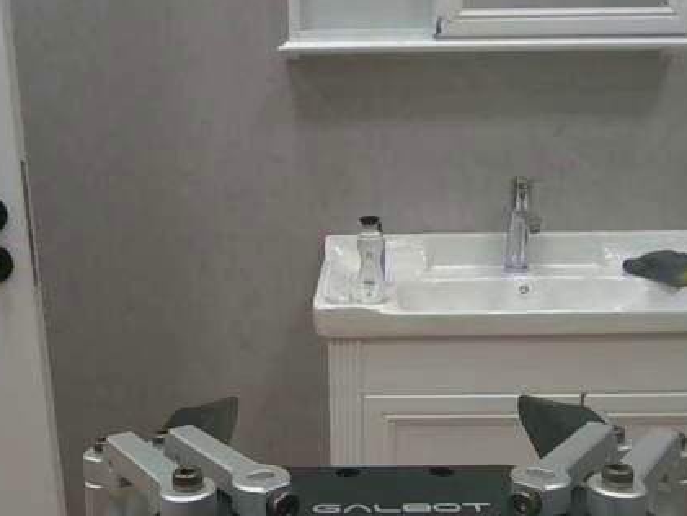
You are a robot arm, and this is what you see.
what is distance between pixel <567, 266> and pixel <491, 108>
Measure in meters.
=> 0.34 m
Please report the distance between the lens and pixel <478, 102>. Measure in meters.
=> 1.24 m
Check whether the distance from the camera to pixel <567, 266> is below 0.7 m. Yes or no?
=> no
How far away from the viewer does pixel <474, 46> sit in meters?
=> 1.12 m
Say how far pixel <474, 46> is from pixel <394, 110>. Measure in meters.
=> 0.20 m
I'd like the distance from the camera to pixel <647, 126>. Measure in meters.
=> 1.24 m
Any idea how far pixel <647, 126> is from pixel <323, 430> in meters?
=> 0.88 m
